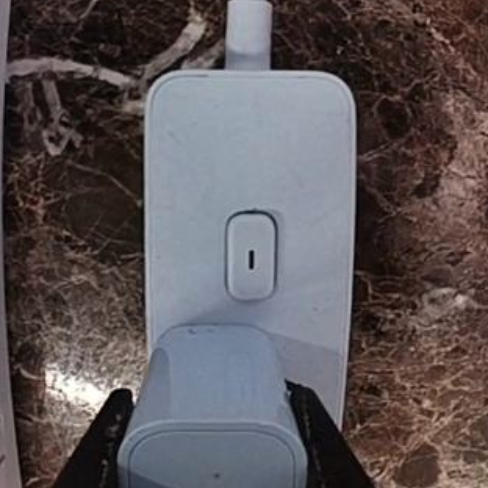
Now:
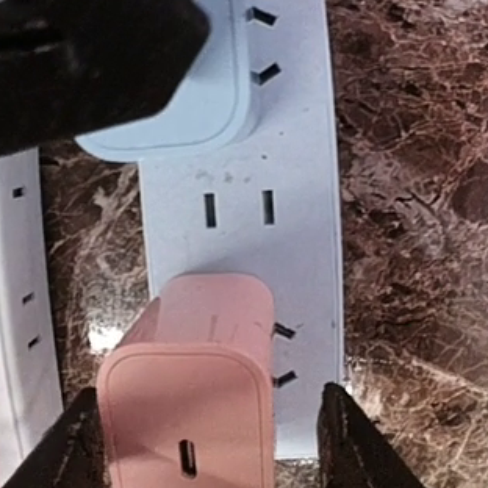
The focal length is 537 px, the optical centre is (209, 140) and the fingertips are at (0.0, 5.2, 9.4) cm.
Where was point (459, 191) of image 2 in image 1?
[402, 467]
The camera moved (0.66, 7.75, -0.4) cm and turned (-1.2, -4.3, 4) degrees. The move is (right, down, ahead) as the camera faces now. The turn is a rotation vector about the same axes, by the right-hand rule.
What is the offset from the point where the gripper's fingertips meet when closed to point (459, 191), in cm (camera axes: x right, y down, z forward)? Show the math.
Match in image 1: (402, 467)
Lens distortion: too large to triangulate
Depth by eye ≈ 13.5 cm
Right of the camera ≈ 6.8 cm
Down from the camera ≈ 1.4 cm
From the fingertips = (right, down, depth) − fingertips = (6.8, 1.4, 13.5) − (0.0, 5.2, 9.4) = (6.8, -3.8, 4.1) cm
Between the fingers? no
